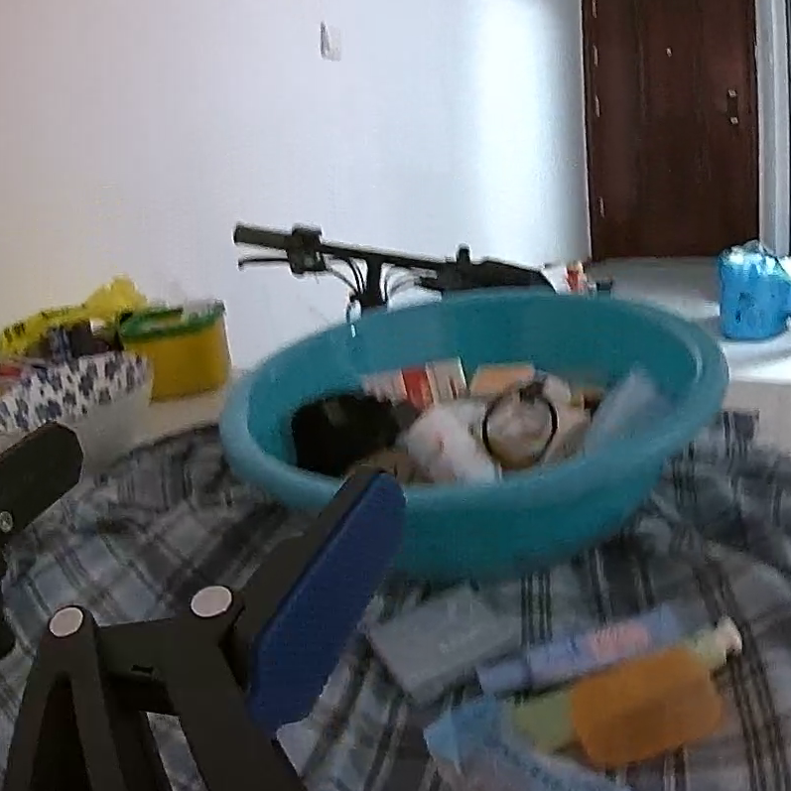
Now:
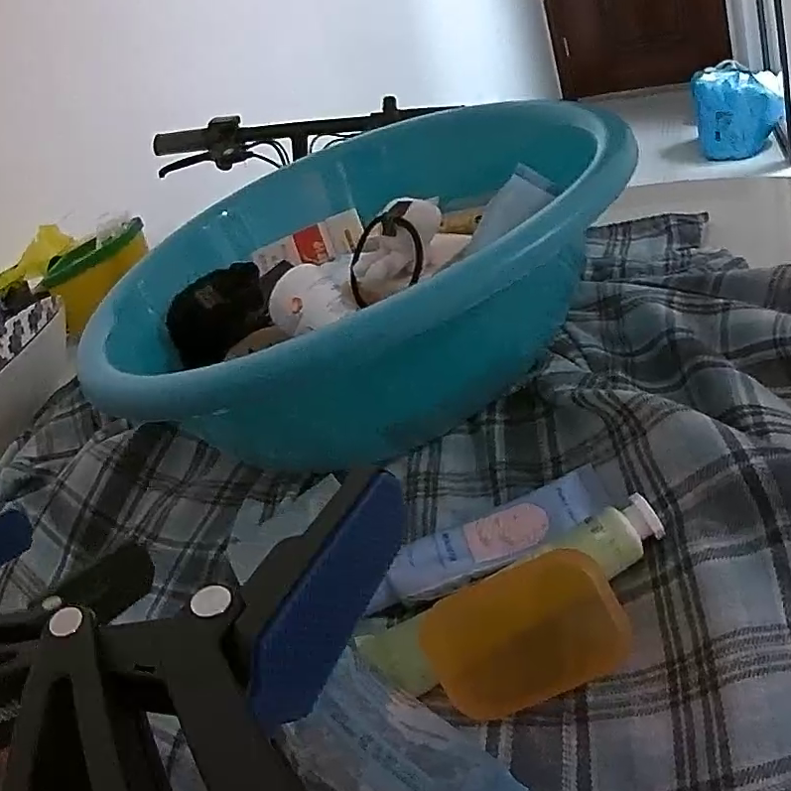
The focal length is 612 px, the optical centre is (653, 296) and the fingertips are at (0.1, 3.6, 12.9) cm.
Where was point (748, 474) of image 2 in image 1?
out of view
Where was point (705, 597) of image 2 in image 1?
[772, 690]
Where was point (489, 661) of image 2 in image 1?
[610, 726]
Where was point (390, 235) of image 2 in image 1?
[527, 403]
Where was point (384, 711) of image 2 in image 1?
[534, 757]
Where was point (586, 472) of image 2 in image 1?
[676, 604]
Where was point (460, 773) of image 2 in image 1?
out of view
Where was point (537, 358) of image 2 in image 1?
[630, 518]
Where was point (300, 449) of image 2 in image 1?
[440, 560]
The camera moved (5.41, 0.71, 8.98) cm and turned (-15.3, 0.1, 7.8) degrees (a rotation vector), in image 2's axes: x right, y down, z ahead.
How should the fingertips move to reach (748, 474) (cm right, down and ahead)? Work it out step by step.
In image 1: out of view, so can't triangulate
Depth ≈ 19.5 cm
Right of the camera ≈ 3.1 cm
Down from the camera ≈ 5.9 cm
From the fingertips = (right, down, depth) − fingertips = (3.1, 5.9, 19.5) − (0.1, 3.6, 12.9) = (3.0, 2.3, 6.6) cm
Would the fingertips close on that exact spot? no
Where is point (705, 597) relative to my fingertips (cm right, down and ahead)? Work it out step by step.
In image 1: (772, 690)
Lens distortion: too large to triangulate
Depth ≈ 17.1 cm
Right of the camera ≈ 1.6 cm
Down from the camera ≈ 9.3 cm
From the fingertips = (right, down, depth) − fingertips = (1.6, 9.3, 17.1) − (0.1, 3.6, 12.9) = (1.5, 5.7, 4.2) cm
Would the fingertips close on that exact spot? no
